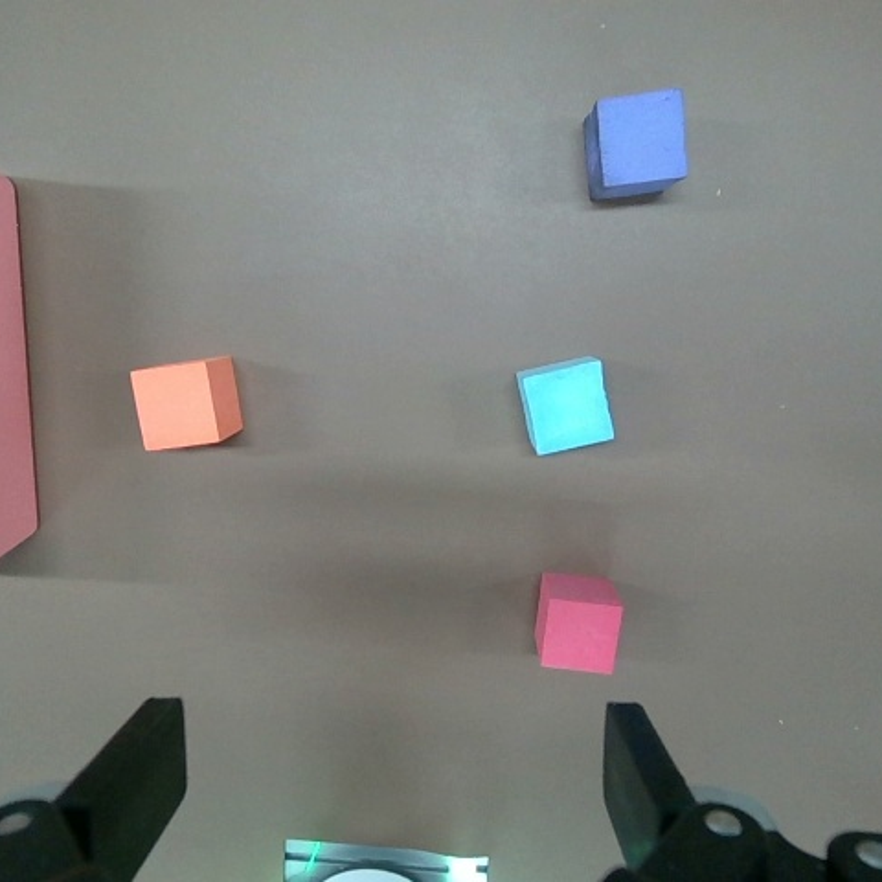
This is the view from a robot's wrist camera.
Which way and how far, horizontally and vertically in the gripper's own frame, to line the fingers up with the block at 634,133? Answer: 14.1 centimeters right, then 24.9 centimeters up.
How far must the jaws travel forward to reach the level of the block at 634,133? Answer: Roughly 34.3 centimeters.
